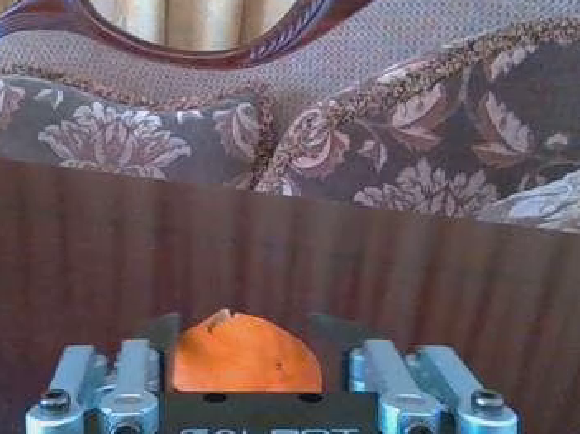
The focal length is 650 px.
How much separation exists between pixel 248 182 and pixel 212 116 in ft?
0.53

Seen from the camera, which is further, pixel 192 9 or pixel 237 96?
pixel 192 9

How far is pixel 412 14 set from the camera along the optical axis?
4.683 feet

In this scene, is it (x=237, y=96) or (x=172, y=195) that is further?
(x=237, y=96)

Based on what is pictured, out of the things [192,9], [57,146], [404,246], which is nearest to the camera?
[404,246]

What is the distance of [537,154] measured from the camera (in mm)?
1233

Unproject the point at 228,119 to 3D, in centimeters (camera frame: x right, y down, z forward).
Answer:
(-13.1, -20.7, 136.2)

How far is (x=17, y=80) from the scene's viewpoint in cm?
133.2

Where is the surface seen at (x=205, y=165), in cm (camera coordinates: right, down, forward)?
(-17.7, -10.7, 133.7)

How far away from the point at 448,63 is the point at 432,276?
102.7 centimetres

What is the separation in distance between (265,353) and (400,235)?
0.491ft

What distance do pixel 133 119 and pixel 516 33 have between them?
77.2cm

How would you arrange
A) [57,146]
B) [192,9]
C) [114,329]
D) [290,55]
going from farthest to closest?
[192,9] > [290,55] > [57,146] > [114,329]

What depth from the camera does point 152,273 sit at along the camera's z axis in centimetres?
28.0

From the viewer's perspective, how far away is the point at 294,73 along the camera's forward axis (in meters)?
1.49

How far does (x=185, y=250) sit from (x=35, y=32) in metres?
1.42

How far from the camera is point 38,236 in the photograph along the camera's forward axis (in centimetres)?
30.0

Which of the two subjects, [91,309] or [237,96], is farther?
[237,96]

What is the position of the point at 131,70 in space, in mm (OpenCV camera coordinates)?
(-375, -348, 1489)

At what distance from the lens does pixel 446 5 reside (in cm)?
140.4

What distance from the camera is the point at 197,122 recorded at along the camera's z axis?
4.449ft

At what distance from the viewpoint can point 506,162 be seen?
1.24 m

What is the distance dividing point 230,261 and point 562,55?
1.10 metres
